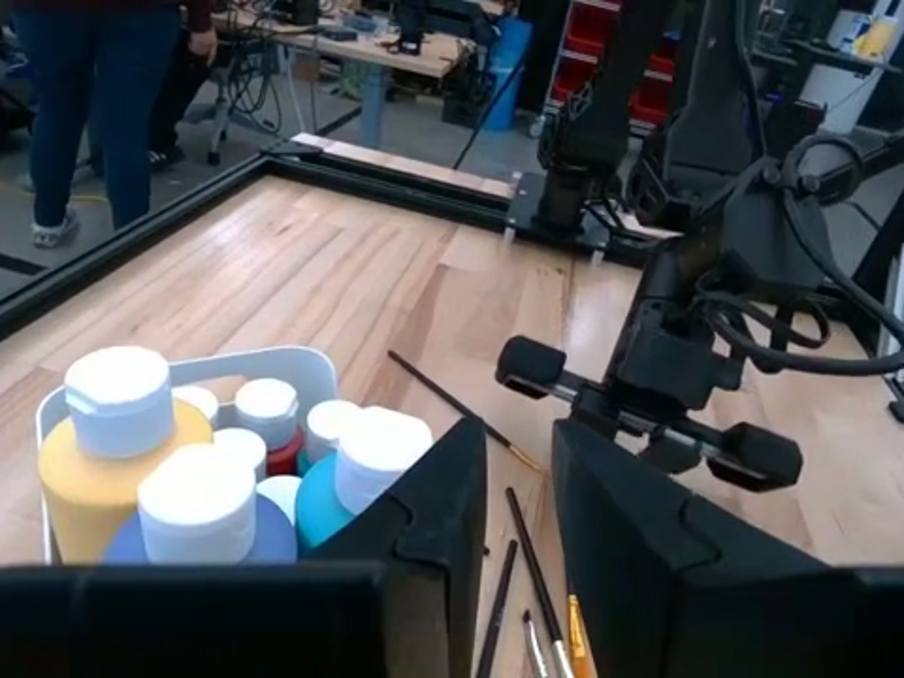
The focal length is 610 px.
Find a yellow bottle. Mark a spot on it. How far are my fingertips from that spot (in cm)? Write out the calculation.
Where the fingertips would meet: at (523, 451), depth ≈ 11.0 cm
Yellow bottle: at (129, 426), depth ≈ 17.2 cm
Ahead = object depth - fingertip depth = 17.2 - 11.0 = 6.2 cm
Right of the fingertips ≈ -10.6 cm
Down from the fingertips ≈ 0.4 cm
Distance = √(ahead² + right² + down²) = √(6.2² + (-10.6)² + 0.4²) = 12.3 cm
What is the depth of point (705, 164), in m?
0.408
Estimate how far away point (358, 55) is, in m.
1.850
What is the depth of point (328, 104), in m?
3.758
